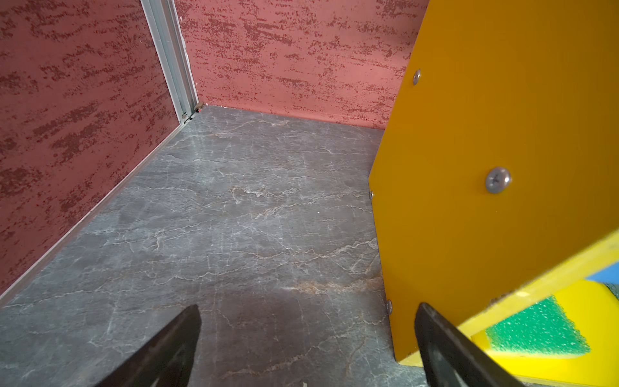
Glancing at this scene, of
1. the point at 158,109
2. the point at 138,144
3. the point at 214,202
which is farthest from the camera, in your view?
the point at 158,109

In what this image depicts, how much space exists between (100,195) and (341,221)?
334 millimetres

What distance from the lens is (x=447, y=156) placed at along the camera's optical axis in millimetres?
129

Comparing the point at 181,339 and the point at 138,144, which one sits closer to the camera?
the point at 181,339

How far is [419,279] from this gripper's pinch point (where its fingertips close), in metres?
0.090

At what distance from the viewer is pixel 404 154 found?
0.193m

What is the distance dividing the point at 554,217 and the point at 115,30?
1.485 ft

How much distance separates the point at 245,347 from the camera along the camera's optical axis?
16.2cm

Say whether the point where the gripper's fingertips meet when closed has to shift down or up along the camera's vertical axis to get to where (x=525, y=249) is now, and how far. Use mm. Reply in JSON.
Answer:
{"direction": "up", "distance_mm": 31}

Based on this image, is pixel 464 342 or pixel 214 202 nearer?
pixel 464 342

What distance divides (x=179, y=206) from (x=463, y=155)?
10.39 inches

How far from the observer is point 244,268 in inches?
8.00

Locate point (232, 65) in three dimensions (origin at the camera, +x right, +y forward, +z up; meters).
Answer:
(-0.137, 0.399, 0.216)

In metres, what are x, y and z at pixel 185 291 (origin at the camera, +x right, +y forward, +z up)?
(-0.103, 0.185, -0.079)

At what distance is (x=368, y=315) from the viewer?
0.184 meters

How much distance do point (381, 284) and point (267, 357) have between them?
113mm

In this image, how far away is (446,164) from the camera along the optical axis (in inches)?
5.10

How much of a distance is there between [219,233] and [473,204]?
214mm

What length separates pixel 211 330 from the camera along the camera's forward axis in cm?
16.7

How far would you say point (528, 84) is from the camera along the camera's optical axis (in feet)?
0.276

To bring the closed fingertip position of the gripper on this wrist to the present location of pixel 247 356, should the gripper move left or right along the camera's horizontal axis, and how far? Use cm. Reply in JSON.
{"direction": "left", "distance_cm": 4.4}

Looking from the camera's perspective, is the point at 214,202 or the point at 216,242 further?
the point at 214,202

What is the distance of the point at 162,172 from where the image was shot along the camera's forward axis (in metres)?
0.282

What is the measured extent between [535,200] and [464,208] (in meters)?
0.035

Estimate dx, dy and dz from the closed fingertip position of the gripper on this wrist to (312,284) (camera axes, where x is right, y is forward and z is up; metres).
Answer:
(0.004, 0.103, -0.029)

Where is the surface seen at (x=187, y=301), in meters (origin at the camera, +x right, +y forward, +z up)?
(-0.099, 0.179, -0.085)

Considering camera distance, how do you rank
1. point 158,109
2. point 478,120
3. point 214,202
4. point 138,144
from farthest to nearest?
1. point 158,109
2. point 138,144
3. point 214,202
4. point 478,120
